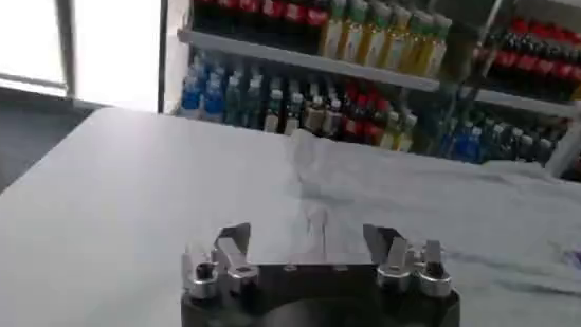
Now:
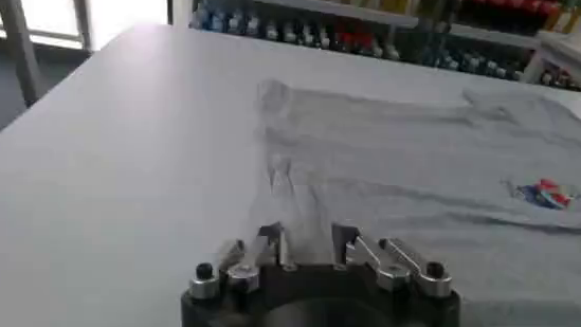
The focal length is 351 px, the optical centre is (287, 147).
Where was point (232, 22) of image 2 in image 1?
[232, 81]
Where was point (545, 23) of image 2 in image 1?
[576, 91]
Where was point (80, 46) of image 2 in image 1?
[64, 93]
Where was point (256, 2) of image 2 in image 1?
[260, 59]
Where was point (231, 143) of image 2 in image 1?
out of view
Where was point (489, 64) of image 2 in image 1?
[514, 131]
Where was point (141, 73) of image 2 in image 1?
[91, 218]
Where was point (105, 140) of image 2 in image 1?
out of view
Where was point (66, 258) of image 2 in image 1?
out of view
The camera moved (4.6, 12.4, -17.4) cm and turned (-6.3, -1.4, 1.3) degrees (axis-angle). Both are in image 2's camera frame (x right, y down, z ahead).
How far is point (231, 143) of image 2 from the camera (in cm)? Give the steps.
Match in image 1: out of view, so can't triangulate
Estimated depth ≈ 36.3 cm
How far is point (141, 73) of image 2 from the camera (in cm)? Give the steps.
Match in image 1: (91, 218)
Lens distortion: small
With the camera's turn undone = (91, 218) rotated by (6.3, 1.4, -1.3) degrees = (106, 182)
Disparity in y = 182 − 73 = 109 px
Pixels from centre = 182 − 147 = 35 px
Depth = (focal length × move down − pixels from centre × move ahead) / disparity = (351 × 12.4 − 35 × (-17.4)) / 109 = (4352.4 − (-609)) / 109 = 4961.4 / 109 = 45.5 cm
